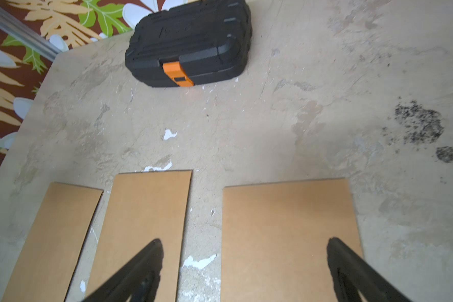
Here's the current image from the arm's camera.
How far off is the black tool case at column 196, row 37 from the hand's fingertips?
32 cm.

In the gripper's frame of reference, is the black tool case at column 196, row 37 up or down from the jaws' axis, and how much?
12 cm up.

